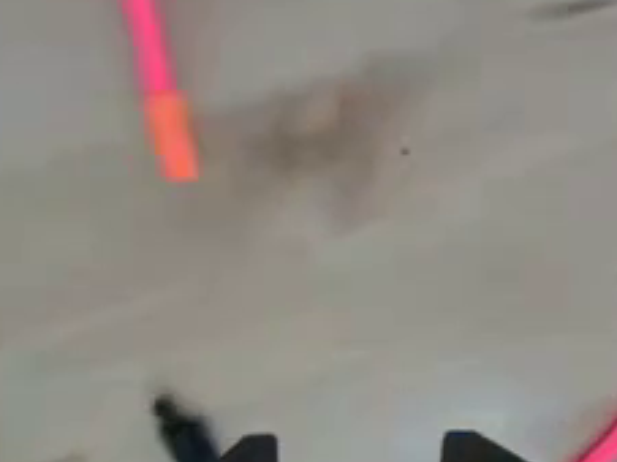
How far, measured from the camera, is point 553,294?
28.9cm

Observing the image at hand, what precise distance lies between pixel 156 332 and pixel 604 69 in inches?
5.98

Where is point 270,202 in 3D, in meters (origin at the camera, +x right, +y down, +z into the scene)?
(-0.011, -0.008, 0.257)

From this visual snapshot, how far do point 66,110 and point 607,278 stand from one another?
177 mm

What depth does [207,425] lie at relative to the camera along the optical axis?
285 mm

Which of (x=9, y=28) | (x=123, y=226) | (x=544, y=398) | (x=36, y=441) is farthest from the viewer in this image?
(x=544, y=398)

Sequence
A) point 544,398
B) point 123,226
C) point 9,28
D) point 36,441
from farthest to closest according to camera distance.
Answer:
point 544,398 > point 36,441 > point 123,226 > point 9,28

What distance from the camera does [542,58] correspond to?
25.5 cm

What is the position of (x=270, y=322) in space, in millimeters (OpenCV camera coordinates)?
(-12, 29, 273)

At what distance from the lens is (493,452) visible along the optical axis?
0.09 m

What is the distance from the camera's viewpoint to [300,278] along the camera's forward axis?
10.59 inches

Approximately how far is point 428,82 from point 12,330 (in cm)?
14.0

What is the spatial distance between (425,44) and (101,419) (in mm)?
150

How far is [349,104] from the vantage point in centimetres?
25.0

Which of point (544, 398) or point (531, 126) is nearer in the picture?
point (531, 126)

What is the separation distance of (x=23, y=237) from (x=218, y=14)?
82mm

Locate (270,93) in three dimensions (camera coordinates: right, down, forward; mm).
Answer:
(-11, -37, 244)

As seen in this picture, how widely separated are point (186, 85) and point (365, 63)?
0.05m

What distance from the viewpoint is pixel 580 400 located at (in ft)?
1.02

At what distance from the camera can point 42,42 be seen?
0.23 meters

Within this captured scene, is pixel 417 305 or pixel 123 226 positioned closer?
pixel 123 226

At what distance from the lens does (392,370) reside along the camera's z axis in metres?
0.29

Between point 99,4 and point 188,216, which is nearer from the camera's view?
point 99,4
